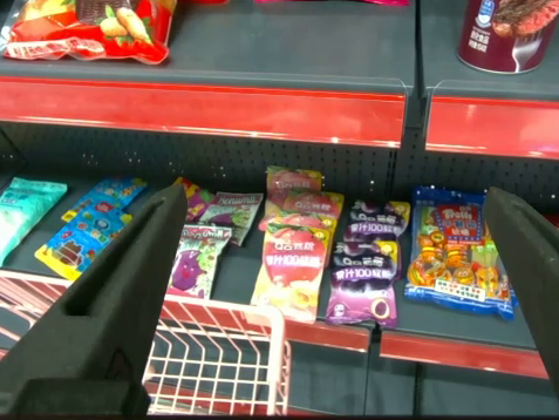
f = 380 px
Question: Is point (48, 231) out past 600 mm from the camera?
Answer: Yes.

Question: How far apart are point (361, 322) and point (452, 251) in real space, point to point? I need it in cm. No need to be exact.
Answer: About 19 cm.

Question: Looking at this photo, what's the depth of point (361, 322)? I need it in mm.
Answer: About 570 mm.

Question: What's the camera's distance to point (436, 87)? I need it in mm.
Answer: About 275 mm.

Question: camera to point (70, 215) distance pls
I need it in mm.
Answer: About 797 mm.

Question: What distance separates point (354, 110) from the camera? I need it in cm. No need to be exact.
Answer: About 29 cm.

